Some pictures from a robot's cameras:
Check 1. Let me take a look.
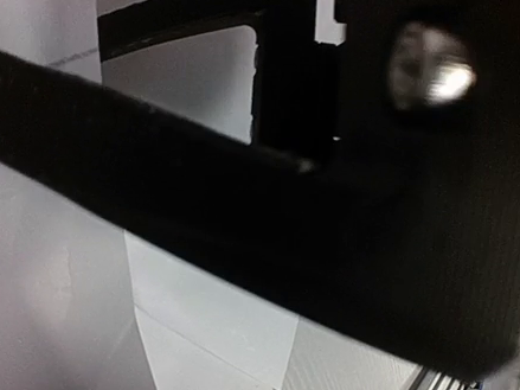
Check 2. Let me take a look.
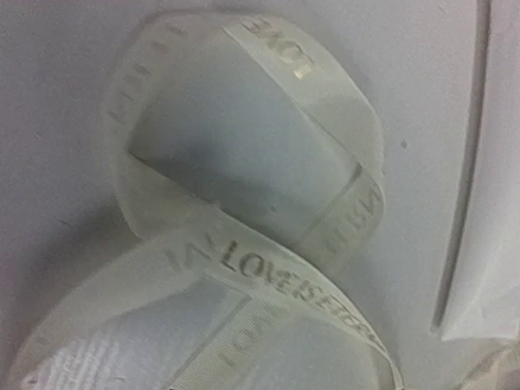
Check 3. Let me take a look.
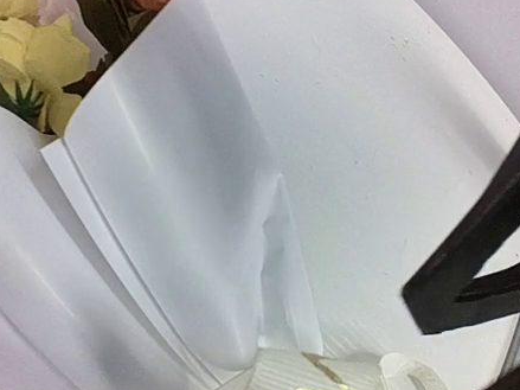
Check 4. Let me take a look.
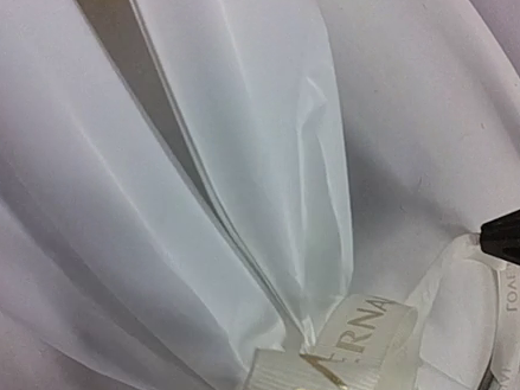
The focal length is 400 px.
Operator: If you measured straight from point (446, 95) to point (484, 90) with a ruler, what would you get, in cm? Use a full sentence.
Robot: In the real scene, point (446, 95) and point (484, 90) are separated by 10.1 cm, point to point.
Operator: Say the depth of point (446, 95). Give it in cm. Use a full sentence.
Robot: Point (446, 95) is at a depth of 33.8 cm.
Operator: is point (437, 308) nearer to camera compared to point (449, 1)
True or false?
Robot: True.
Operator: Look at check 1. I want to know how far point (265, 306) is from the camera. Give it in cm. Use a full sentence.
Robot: From the look of it, point (265, 306) is 21.9 cm from the camera.
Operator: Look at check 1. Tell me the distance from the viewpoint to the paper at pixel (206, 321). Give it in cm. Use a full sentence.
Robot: Looking through the camera, the paper at pixel (206, 321) is about 19.2 cm away.
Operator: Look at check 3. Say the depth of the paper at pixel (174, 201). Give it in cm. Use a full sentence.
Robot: From the look of it, the paper at pixel (174, 201) is 12.0 cm from the camera.
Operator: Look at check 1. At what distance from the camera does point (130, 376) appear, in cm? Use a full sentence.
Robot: The z-distance from the camera to point (130, 376) is 15.9 cm.
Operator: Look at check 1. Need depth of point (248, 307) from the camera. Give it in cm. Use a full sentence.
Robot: Point (248, 307) is at a depth of 21.1 cm.
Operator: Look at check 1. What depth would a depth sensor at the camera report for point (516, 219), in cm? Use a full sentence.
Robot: Seen from the camera, point (516, 219) lies at a depth of 2.8 cm.
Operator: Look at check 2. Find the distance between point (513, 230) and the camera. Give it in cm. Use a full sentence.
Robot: The distance from the camera to point (513, 230) comes out to 20.3 cm.
